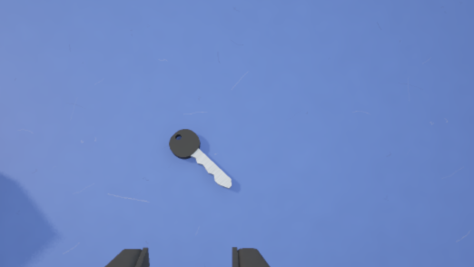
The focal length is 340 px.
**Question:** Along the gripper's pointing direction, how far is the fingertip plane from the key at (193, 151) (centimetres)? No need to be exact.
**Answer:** Roughly 11cm

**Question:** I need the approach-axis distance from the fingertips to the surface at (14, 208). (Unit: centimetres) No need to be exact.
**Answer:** Roughly 10cm

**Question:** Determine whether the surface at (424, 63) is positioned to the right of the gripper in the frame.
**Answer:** Yes

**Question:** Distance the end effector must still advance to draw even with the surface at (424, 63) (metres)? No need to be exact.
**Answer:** Roughly 0.14m

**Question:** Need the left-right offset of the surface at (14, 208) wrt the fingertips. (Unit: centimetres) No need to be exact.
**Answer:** Left 12cm

